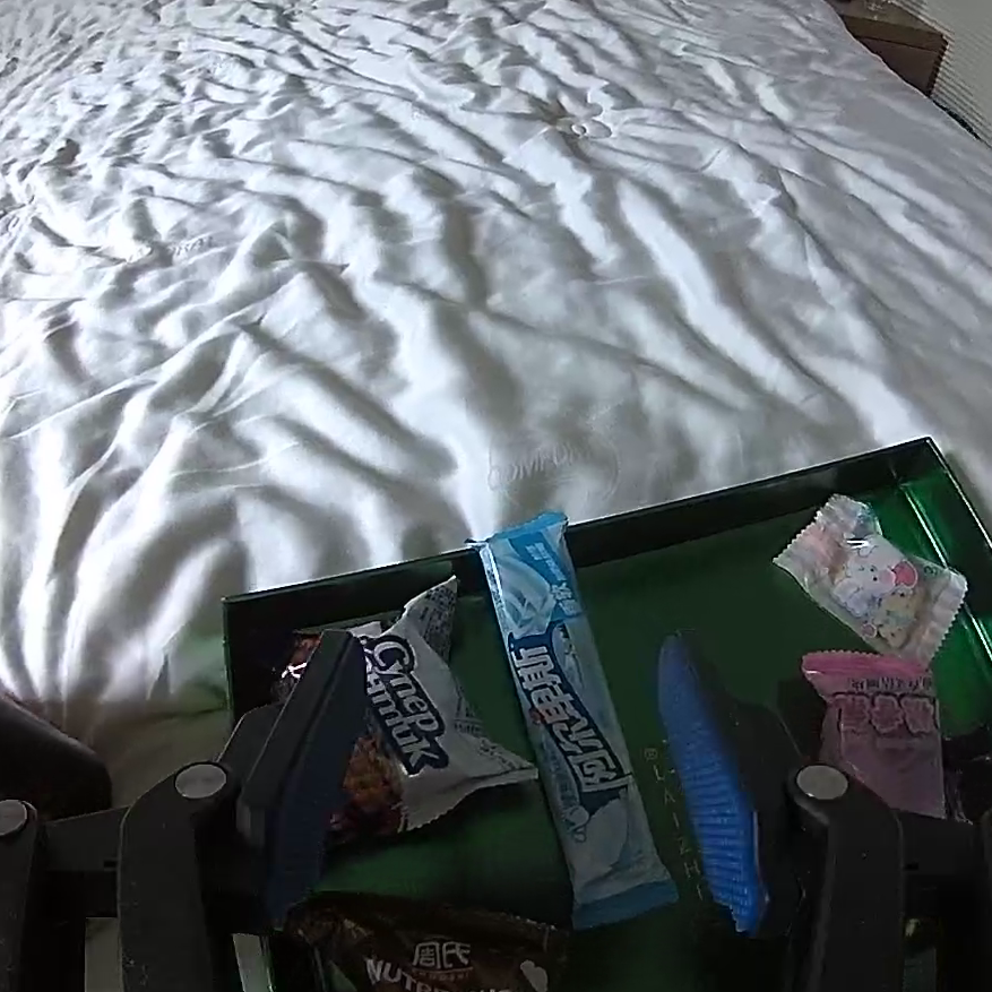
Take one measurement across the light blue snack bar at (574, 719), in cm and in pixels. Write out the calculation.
Actual size ≈ 2.8 cm
Edges: (529, 734), (614, 708)
Size in the image = √((614 − 529)² + (734 − 708)²) = 89 px
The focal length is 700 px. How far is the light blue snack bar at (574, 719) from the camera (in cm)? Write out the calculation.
Depth = focal length × actual size / size in the image = 700 × 2.8 / 89 = 22.0 cm
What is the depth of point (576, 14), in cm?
62.2
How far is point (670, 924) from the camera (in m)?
0.19
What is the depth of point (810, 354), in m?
0.33
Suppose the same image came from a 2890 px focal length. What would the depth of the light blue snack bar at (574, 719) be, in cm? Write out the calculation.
Depth = focal length × actual size / size in the image = 2890 × 2.8 / 89 = 90.9 cm
